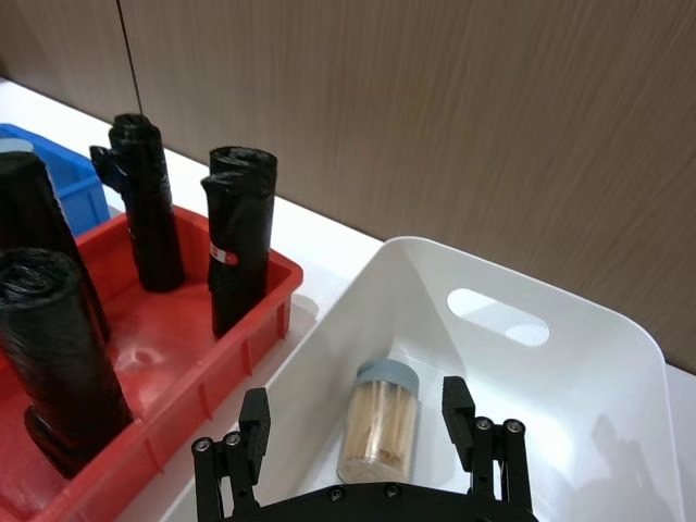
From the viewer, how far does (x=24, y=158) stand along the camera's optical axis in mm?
259

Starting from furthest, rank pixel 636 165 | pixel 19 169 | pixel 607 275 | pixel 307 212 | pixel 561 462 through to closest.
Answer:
pixel 307 212
pixel 607 275
pixel 636 165
pixel 561 462
pixel 19 169

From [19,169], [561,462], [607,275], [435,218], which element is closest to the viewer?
[19,169]

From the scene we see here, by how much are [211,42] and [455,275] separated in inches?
15.30

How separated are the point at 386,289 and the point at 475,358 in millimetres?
98

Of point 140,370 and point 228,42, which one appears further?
point 228,42

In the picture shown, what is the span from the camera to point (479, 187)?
0.418 meters

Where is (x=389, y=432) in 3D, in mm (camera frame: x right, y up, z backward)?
(30, -116, -290)

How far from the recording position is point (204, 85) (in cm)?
52.8

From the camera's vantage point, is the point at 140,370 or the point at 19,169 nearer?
the point at 19,169

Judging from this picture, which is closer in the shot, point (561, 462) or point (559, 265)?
point (561, 462)

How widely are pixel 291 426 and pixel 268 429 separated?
0.379 ft

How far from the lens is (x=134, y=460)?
254mm

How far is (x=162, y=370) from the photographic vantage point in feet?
1.133

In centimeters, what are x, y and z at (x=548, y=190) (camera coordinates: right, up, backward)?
(18.3, 6.4, -38.6)

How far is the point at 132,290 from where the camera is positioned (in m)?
0.404

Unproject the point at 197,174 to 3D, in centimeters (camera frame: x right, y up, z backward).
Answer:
(-20.3, 11.9, -58.4)

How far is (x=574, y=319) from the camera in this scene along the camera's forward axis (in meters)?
0.301

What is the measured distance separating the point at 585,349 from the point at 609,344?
0.017 meters

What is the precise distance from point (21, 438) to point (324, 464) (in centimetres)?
21.2

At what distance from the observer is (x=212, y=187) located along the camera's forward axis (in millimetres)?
287

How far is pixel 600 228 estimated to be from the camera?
380mm

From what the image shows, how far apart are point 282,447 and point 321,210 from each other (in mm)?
335
